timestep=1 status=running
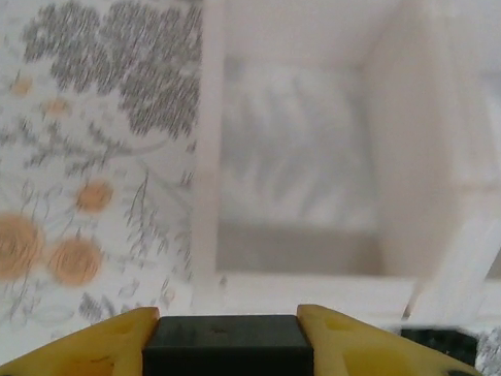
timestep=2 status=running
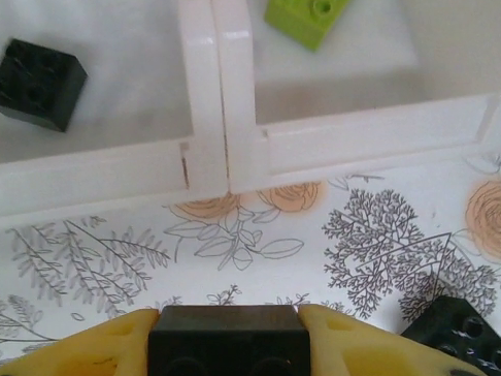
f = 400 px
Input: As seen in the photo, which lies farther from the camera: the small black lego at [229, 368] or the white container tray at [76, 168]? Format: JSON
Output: {"estimate": "white container tray"}
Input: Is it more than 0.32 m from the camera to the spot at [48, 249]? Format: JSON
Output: {"estimate": false}
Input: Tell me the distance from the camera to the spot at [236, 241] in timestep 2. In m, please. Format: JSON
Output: {"estimate_m": 0.187}
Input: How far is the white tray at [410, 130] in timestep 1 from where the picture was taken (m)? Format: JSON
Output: {"estimate_m": 0.216}
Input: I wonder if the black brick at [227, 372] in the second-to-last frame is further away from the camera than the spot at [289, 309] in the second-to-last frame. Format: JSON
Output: {"estimate": false}
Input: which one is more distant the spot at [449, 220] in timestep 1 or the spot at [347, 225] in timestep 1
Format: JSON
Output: {"estimate": "spot at [347, 225] in timestep 1"}
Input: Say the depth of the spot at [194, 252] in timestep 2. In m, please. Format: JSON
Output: {"estimate_m": 0.184}
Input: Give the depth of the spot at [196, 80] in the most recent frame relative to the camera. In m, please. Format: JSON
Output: {"estimate_m": 0.127}
